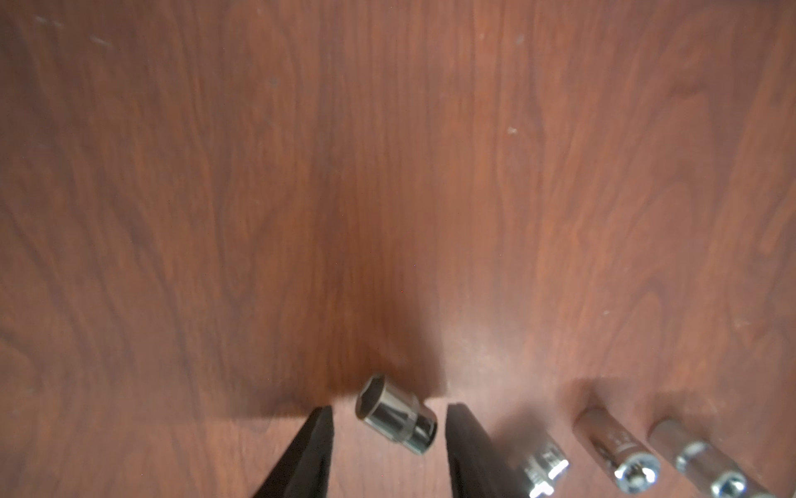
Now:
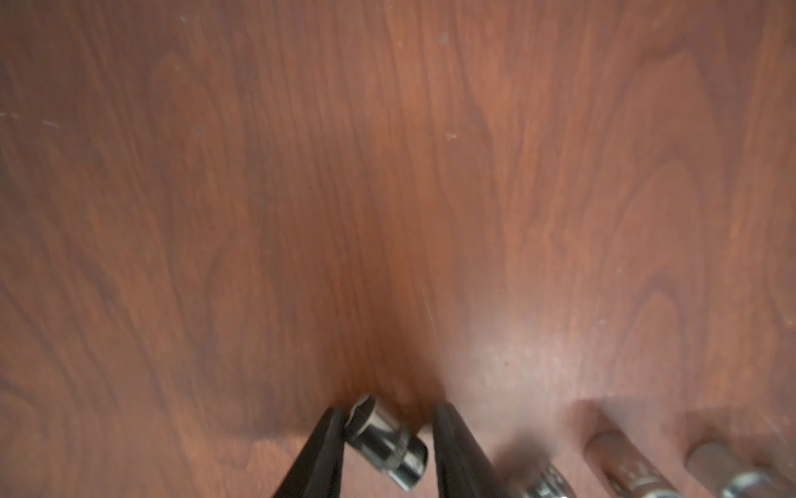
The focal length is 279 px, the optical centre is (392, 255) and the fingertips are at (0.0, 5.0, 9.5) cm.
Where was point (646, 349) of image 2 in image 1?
[635, 339]
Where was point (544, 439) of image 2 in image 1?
[544, 412]
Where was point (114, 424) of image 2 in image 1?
[125, 380]
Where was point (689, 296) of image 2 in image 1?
[673, 297]
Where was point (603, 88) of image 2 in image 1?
[639, 111]
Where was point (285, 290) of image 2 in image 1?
[335, 255]
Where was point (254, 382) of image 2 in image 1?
[288, 345]
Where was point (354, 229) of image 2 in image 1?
[412, 204]
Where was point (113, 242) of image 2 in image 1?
[157, 184]
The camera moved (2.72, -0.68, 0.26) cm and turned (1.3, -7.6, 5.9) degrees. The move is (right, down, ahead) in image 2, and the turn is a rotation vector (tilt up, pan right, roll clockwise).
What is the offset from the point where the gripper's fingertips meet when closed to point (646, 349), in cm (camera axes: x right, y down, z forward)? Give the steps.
Same point in image 1: (635, 339)
Lens distortion: small
With the camera's turn undone = (635, 339) rotated by (-1.3, 7.6, -5.9) degrees = (721, 327)
Parallax in x = 721 - 646 = 75 px
Pixels from centre = 721 - 392 = 329 px
Depth = (focal length * move right - pixels from centre * move ahead) / parallax = (279 * 2.72 - 329 * 0.26) / 75 = (758.88 - 85.54) / 75 = 673.34 / 75 = 9.0 cm
Right of the camera: about 8.2 cm
Down from the camera: about 2.8 cm
Offset = (right, down, depth) - fingertips = (8.2, 2.8, 9.0) - (0.0, 5.0, 9.5) = (8.2, -2.2, -0.5) cm
Would closing now pinch that exact spot? no
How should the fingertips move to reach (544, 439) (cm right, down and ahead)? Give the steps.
Same point in image 1: (544, 412)
Lens distortion: small
With the camera's turn undone = (544, 412) rotated by (-1.3, 7.6, -5.9) degrees = (617, 415)
Parallax in x = 617 - 544 = 73 px
Pixels from centre = 617 - 392 = 225 px
Depth = (focal length * move right - pixels from centre * move ahead) / parallax = (279 * 2.72 - 225 * 0.26) / 73 = (758.88 - 58.5) / 73 = 700.38 / 73 = 9.6 cm
Right of the camera: about 5.3 cm
Down from the camera: about 5.9 cm
Offset = (right, down, depth) - fingertips = (5.3, 5.9, 9.6) - (0.0, 5.0, 9.5) = (5.3, 0.9, 0.1) cm
Would closing now pinch that exact spot? no
